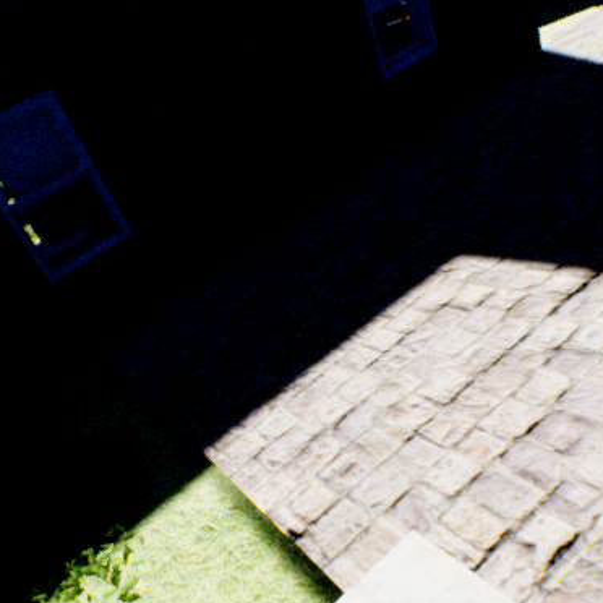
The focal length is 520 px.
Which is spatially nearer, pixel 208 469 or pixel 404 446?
pixel 404 446

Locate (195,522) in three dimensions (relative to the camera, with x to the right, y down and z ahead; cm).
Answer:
(-63, 131, 287)

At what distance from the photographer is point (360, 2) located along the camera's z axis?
692cm

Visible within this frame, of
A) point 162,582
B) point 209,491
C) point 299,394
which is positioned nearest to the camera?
point 162,582

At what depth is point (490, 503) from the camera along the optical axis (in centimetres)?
230

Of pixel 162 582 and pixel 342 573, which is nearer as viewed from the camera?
pixel 342 573

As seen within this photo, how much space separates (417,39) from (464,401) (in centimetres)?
922

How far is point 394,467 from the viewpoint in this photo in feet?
8.63

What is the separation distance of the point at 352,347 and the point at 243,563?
65.4 inches

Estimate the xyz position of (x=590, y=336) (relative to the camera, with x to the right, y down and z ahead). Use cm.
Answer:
(151, 21, 301)

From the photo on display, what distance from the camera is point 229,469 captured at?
9.90ft

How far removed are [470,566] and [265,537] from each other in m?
1.05

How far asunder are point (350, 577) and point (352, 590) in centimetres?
61

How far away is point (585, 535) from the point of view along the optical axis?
2.06m

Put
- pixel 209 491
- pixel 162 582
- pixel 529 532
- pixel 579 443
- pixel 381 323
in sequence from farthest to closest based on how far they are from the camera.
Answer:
pixel 381 323 → pixel 209 491 → pixel 162 582 → pixel 579 443 → pixel 529 532

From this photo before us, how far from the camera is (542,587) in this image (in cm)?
193

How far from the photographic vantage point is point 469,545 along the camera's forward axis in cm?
215

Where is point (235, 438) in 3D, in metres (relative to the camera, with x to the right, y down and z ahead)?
(-0.44, 0.90, 3.25)

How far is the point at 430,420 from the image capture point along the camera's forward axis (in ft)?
9.32

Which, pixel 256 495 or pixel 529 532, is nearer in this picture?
pixel 529 532

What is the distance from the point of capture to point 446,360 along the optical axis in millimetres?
3231

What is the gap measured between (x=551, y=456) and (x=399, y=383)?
3.13ft

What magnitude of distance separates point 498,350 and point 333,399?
0.99 meters
